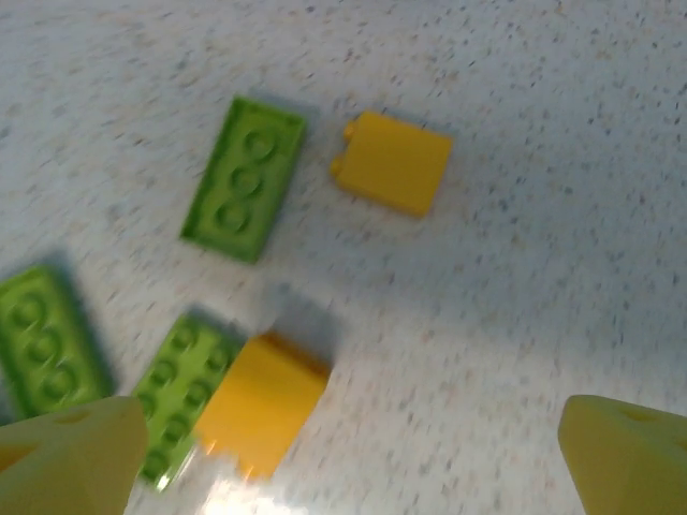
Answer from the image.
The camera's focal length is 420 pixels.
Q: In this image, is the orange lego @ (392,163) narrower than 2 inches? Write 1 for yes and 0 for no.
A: 1
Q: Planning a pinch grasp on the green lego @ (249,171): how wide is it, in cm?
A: My estimate is 3.3 centimetres.
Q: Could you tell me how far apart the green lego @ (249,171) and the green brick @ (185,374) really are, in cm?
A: About 8.6 centimetres.
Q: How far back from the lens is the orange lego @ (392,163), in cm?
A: Estimated at 16.4 centimetres.
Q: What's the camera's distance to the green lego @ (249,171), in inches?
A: About 6.8 inches.
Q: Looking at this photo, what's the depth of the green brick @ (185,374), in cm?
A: 16.6 centimetres from the camera.
